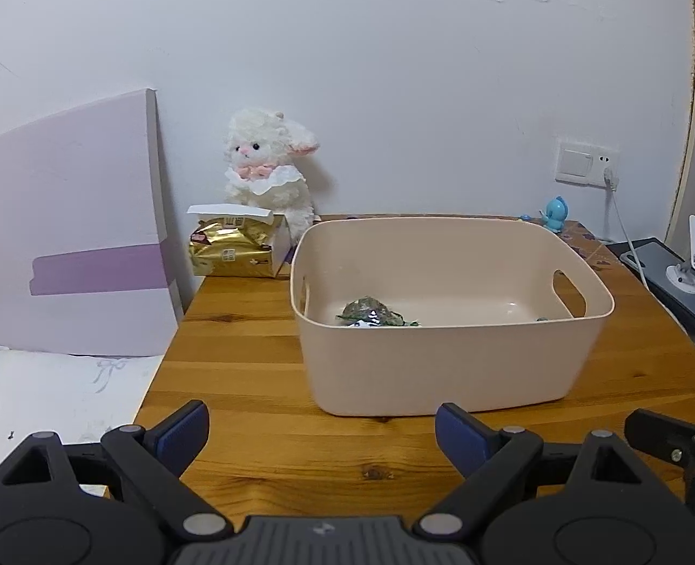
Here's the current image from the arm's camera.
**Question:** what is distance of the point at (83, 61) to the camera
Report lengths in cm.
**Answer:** 57.7

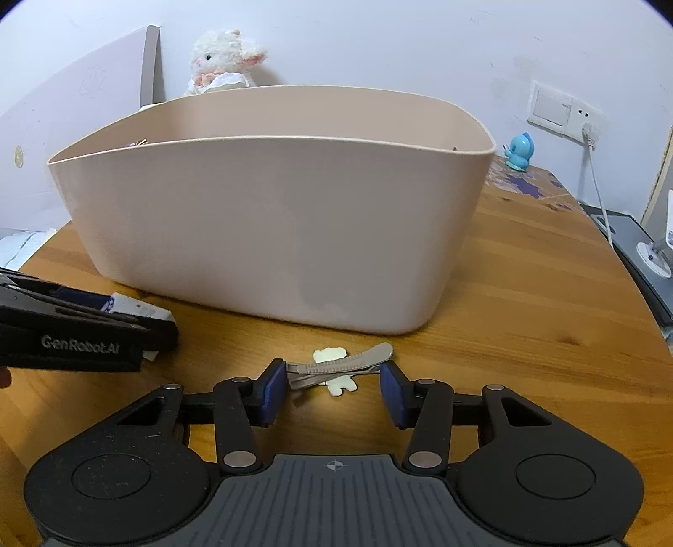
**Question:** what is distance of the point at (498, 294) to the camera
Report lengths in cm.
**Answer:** 22.1

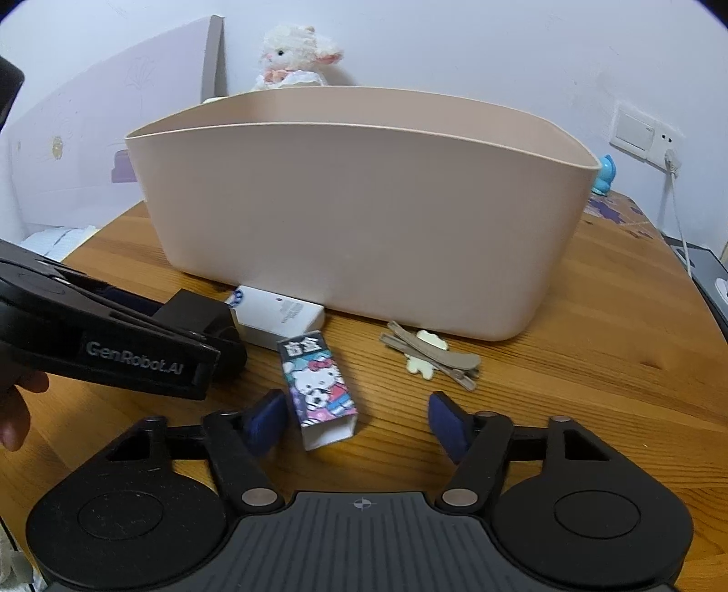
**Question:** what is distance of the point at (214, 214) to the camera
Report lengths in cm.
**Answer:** 17.3

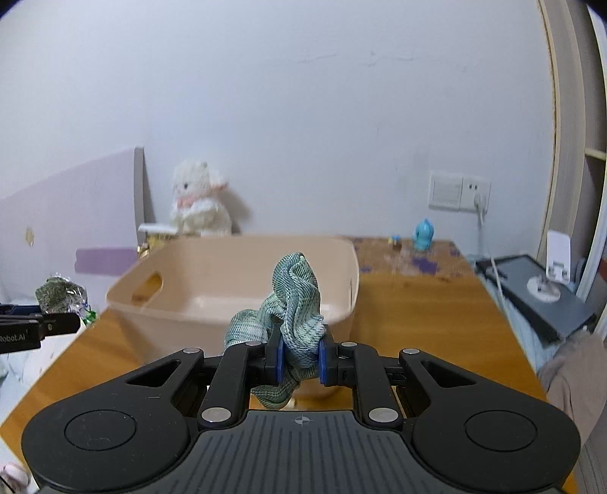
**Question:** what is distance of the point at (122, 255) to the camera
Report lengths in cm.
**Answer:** 73.8

